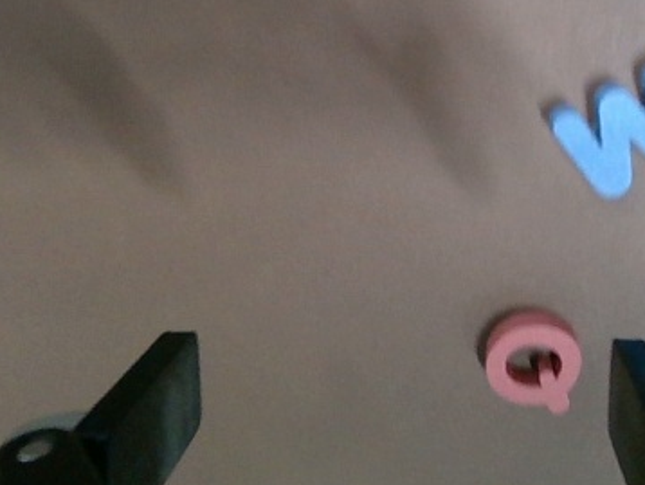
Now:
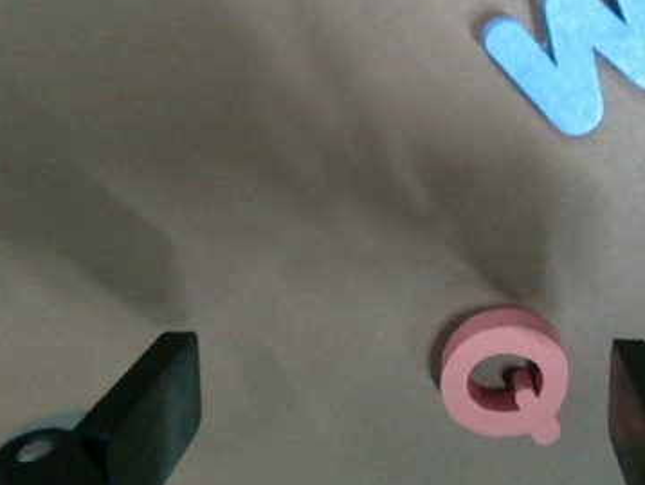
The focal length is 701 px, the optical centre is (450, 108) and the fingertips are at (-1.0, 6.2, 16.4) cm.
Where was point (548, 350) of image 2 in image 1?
[567, 344]
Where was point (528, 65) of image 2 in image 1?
[581, 146]
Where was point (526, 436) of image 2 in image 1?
[544, 406]
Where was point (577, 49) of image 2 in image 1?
[618, 138]
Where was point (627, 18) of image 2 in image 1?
out of view
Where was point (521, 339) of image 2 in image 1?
[549, 335]
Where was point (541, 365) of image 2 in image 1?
[561, 354]
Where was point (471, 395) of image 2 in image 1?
[506, 372]
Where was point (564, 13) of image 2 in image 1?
[612, 112]
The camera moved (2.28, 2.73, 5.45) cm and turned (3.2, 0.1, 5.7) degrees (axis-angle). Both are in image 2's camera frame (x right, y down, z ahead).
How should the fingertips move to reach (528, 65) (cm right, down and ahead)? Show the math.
In image 1: (581, 146)
Lens distortion: small
With the camera's turn undone = (581, 146) rotated by (-3.2, -0.1, -5.7) degrees = (585, 172)
Parallax in y = 172 - 65 = 107 px
Pixels from centre = 172 - 108 = 64 px
Depth = (focal length * move down - pixels from centre * move ahead) / parallax = (701 * 2.73 - 64 * 5.45) / 107 = (1913.73 - 348.8) / 107 = 1564.93 / 107 = 14.6 cm
Right of the camera = (x - centre x) * depth / focal length = (528 - 450) * 14.6 / 701 = 1.6 cm
Down from the camera = (y - centre y) * depth / focal length = (65 - 108) * 14.6 / 701 = -0.9 cm
From the fingertips = (right, down, depth) - fingertips = (1.6, -0.9, 14.6) - (-1.0, 6.2, 16.4) = (2.6, -7.1, -1.8) cm
Between the fingers? no
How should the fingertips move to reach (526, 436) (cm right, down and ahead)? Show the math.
In image 1: (544, 406)
Lens distortion: small
With the camera's turn undone = (544, 406) rotated by (-3.2, -0.1, -5.7) degrees = (577, 442)
Parallax in x = 577 - 526 = 51 px
Pixels from centre = 577 - 450 = 127 px
Depth = (focal length * move right - pixels from centre * move ahead) / parallax = (701 * 2.28 - 127 * 5.45) / 51 = (1598.28 - 692.15) / 51 = 906.13 / 51 = 17.8 cm
Right of the camera = (x - centre x) * depth / focal length = (526 - 450) * 17.8 / 701 = 1.9 cm
Down from the camera = (y - centre y) * depth / focal length = (436 - 108) * 17.8 / 701 = 8.3 cm
From the fingertips = (right, down, depth) - fingertips = (1.9, 8.3, 17.8) - (-1.0, 6.2, 16.4) = (2.9, 2.1, 1.4) cm
Between the fingers? no
